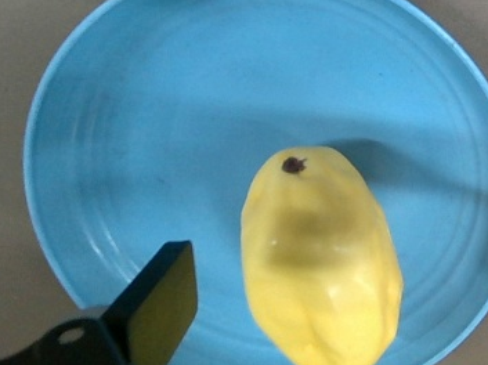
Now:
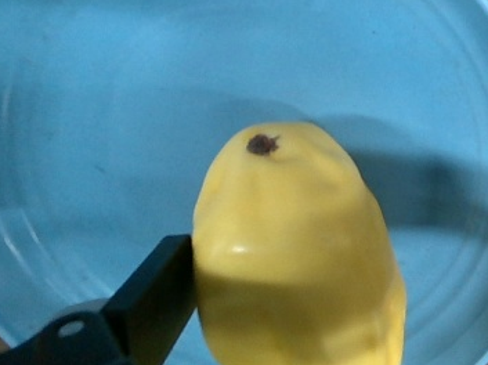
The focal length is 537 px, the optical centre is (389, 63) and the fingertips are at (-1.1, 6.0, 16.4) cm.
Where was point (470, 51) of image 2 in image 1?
[456, 90]
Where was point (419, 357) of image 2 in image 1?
[417, 329]
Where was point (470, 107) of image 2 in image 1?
[456, 131]
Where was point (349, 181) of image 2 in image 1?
[358, 193]
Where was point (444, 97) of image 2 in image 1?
[434, 122]
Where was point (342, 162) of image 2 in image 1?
[353, 178]
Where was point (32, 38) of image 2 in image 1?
[112, 80]
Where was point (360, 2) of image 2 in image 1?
[369, 50]
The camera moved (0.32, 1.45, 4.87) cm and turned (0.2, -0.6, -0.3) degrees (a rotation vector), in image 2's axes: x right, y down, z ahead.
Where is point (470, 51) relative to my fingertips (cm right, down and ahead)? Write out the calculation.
In image 1: (456, 90)
Lens distortion: small
Corrected for the turn = (456, 90) rotated by (-0.2, 0.6, 0.3) degrees = (462, 92)
Shift in y = 92 - 51 = 41 px
Pixels from centre = 92 - 63 = 29 px
Depth = (focal length * move down - pixels from centre * move ahead) / shift = (537 * 1.45 - 29 * 4.87) / 41 = (778.65 - 141.23) / 41 = 637.42 / 41 = 15.5 cm
Right of the camera = (x - centre x) * depth / focal length = (470 - 389) * 15.5 / 537 = 2.3 cm
Down from the camera = (y - centre y) * depth / focal length = (51 - 63) * 15.5 / 537 = -0.3 cm
Offset = (right, down, depth) - fingertips = (2.3, -0.3, 15.5) - (-1.1, 6.0, 16.4) = (3.4, -6.3, -0.9) cm
Is that point where the fingertips would close? no
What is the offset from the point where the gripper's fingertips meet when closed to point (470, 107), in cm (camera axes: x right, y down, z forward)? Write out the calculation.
In image 1: (456, 131)
Lens distortion: small
Corrected for the turn = (456, 131) rotated by (-0.2, 0.6, 0.3) degrees = (461, 133)
Shift in y = 133 - 107 = 26 px
Pixels from centre = 133 - 63 = 70 px
Depth = (focal length * move down - pixels from centre * move ahead) / shift = (537 * 1.45 - 70 * 4.87) / 26 = (778.65 - 340.9) / 26 = 437.75 / 26 = 16.8 cm
Right of the camera = (x - centre x) * depth / focal length = (470 - 389) * 16.8 / 537 = 2.5 cm
Down from the camera = (y - centre y) * depth / focal length = (107 - 63) * 16.8 / 537 = 1.4 cm
Offset = (right, down, depth) - fingertips = (2.5, 1.4, 16.8) - (-1.1, 6.0, 16.4) = (3.6, -4.6, 0.4) cm
Is that point where the fingertips would close? no
